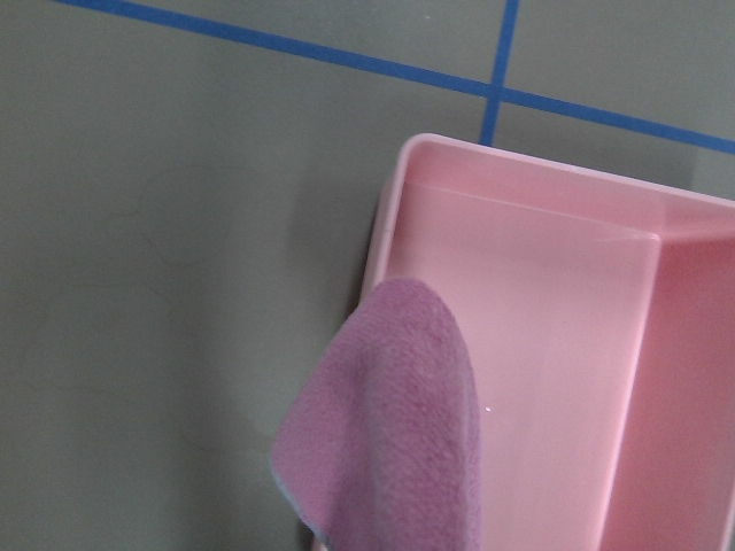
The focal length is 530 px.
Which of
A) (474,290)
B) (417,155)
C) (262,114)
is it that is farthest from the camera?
(474,290)

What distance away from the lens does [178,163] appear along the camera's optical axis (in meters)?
0.360

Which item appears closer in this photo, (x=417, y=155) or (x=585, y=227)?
(x=417, y=155)

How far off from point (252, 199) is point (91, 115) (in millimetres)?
117

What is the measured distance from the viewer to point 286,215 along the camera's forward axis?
0.372m

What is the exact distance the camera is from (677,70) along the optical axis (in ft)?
1.337

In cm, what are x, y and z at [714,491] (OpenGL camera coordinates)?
(21.7, -13.7, -33.2)

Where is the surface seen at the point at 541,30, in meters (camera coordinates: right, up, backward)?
(0.127, 0.179, -0.391)

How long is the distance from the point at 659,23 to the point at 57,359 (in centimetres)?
50.0

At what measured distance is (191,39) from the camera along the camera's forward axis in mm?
357

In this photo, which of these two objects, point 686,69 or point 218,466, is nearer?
point 218,466

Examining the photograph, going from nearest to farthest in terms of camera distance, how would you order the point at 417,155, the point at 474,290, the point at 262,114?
1. the point at 417,155
2. the point at 262,114
3. the point at 474,290

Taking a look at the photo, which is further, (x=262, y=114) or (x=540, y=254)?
(x=540, y=254)

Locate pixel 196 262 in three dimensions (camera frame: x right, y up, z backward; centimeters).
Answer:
(-11.8, 0.8, -36.5)

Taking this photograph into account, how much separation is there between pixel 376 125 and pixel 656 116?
0.218 meters

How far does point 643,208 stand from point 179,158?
0.310 m

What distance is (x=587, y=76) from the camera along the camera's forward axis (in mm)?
398

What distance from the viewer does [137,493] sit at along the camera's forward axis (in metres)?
0.368

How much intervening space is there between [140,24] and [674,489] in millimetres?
477

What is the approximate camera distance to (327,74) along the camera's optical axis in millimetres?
371

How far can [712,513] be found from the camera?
1.083 ft

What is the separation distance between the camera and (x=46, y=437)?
1.176 ft

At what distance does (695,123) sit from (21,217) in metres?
0.493
